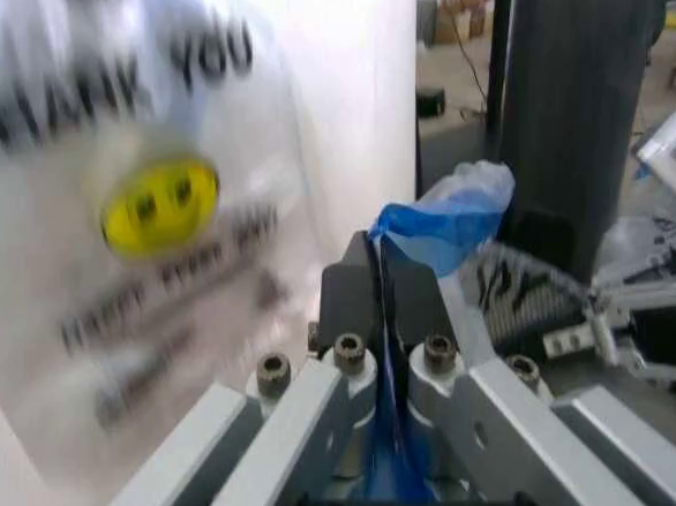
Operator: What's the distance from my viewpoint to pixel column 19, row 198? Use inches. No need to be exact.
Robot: Measured from the camera, pixel column 19, row 198 is 11 in away.
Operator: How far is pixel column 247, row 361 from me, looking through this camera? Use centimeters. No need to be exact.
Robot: Along the camera's viewing axis, pixel column 247, row 361 is 44 cm out.
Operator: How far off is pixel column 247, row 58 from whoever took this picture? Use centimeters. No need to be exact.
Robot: The distance from the camera to pixel column 247, row 58 is 37 cm.
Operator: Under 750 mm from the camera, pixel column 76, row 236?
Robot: Yes
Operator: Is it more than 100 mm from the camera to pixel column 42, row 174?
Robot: Yes
